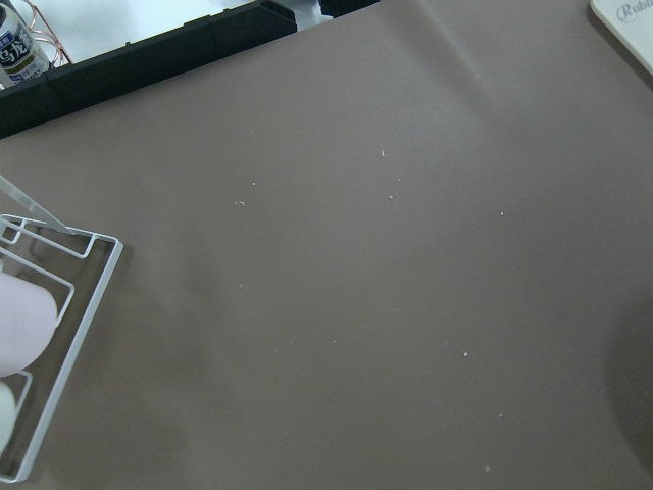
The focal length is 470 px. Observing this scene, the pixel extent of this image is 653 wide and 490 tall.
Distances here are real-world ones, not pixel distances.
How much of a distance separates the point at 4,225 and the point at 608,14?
74.9 cm

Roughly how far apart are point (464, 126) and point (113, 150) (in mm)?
395

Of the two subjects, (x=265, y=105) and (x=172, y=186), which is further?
(x=265, y=105)

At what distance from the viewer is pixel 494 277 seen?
473mm

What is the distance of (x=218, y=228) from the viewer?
492 mm

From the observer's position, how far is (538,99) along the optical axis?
554 millimetres

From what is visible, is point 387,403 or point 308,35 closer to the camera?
point 387,403

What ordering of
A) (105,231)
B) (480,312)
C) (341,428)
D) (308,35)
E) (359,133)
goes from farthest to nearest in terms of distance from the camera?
(308,35) > (359,133) > (105,231) > (480,312) > (341,428)

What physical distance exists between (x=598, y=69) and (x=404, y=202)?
11.95 inches

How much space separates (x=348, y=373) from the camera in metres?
0.438

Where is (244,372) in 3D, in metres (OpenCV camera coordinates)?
(-0.076, 0.115, 0.438)

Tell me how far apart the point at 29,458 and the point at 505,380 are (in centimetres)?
42.5

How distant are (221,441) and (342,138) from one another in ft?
1.096

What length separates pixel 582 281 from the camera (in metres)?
0.472

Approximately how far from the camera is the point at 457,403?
429 millimetres

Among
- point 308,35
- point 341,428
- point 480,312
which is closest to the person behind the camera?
point 341,428

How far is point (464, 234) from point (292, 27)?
33.1cm

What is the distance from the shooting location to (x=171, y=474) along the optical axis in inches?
16.01

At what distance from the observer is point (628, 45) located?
584 mm

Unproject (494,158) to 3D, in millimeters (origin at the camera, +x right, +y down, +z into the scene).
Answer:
(185, -98, 524)

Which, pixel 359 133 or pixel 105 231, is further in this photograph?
pixel 359 133

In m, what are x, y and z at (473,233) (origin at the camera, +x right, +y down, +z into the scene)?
(0.152, -0.015, 0.491)

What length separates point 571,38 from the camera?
0.588 m
